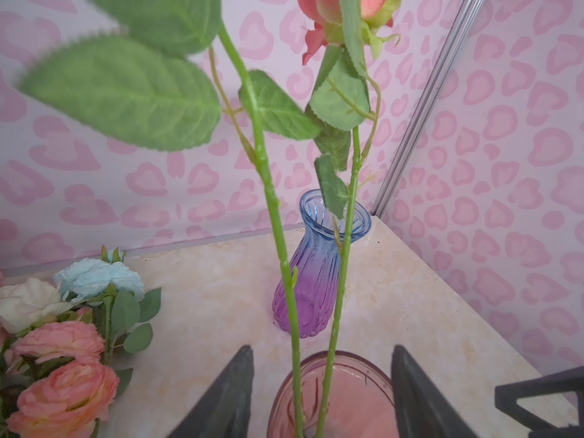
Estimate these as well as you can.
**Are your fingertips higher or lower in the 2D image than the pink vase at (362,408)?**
Higher.

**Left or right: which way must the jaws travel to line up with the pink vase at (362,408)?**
Right.

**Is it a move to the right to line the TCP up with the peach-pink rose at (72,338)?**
No.

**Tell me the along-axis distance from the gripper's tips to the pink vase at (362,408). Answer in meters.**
Approx. 0.041 m.

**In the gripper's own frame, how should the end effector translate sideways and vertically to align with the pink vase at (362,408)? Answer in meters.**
0.032 m right / 0.110 m down.

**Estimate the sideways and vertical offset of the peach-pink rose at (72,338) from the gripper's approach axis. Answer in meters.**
0.266 m left / 0.140 m down.

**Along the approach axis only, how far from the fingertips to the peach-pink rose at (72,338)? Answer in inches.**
Approx. 4.9 in.

